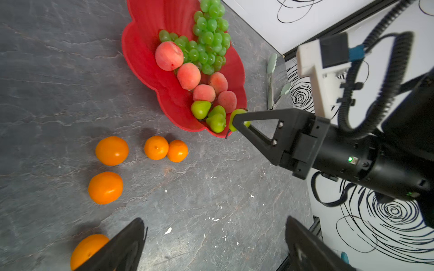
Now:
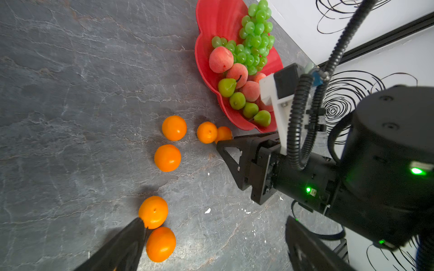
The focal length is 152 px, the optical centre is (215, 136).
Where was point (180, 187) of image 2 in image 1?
[130, 214]
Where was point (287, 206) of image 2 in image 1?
[259, 202]
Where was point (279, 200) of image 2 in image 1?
[250, 198]
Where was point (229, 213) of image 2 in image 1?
[194, 226]
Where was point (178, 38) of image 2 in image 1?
[111, 41]
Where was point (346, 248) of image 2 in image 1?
[319, 224]
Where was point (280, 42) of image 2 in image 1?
[241, 34]
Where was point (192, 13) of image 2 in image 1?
[128, 11]
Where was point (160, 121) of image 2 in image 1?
[94, 145]
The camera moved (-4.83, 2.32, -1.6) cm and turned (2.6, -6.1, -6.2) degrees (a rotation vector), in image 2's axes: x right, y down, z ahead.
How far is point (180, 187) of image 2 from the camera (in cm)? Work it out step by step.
Match in image 1: (130, 214)
Lens distortion: small, but non-square pixels can throw off triangulation
Depth by eye ≈ 21.9 cm
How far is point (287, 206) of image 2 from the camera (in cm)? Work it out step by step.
Match in image 1: (259, 202)
Lens distortion: small
Corrected for the turn = (259, 202) rotated by (-2.6, 6.1, 6.2) degrees = (270, 218)
Parallax in x = 270 - 287 = -17 px
Pixels from centre = 270 - 215 = 55 px
Depth = (focal length * move right - pixels from centre * move ahead) / parallax = (152 * (-4.83) - 55 * (-1.6)) / (-17) = (-734.16 - (-88)) / (-17) = -646.16 / (-17) = 38.0 cm
